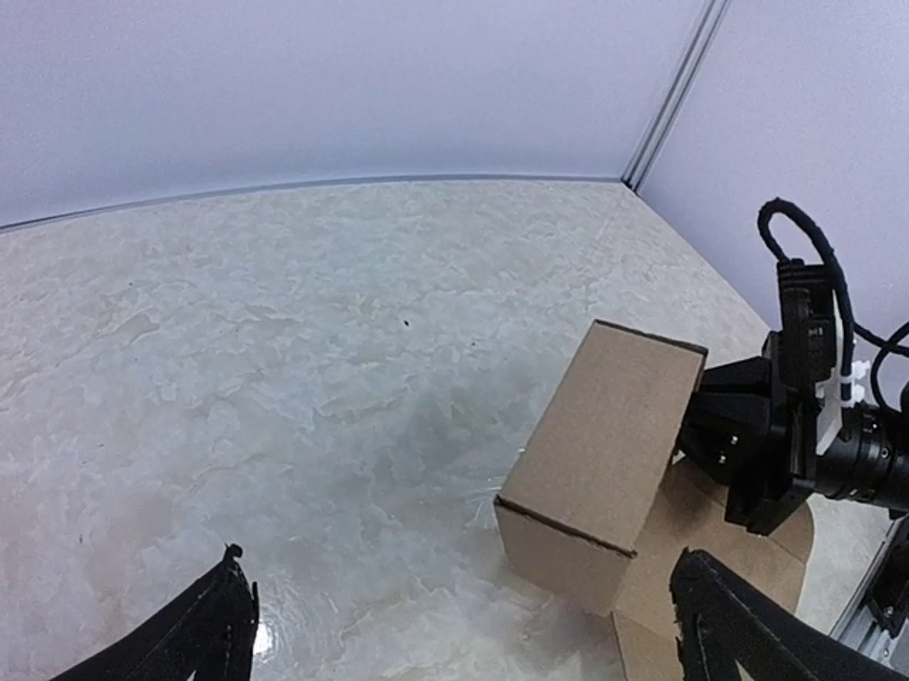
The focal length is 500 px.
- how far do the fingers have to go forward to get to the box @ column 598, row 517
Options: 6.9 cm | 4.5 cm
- 6.9 cm
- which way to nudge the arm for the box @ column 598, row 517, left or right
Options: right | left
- right
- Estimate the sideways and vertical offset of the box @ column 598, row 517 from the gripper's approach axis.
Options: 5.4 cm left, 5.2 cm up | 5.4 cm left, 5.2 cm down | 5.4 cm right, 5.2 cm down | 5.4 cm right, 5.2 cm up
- 5.4 cm right, 5.2 cm down
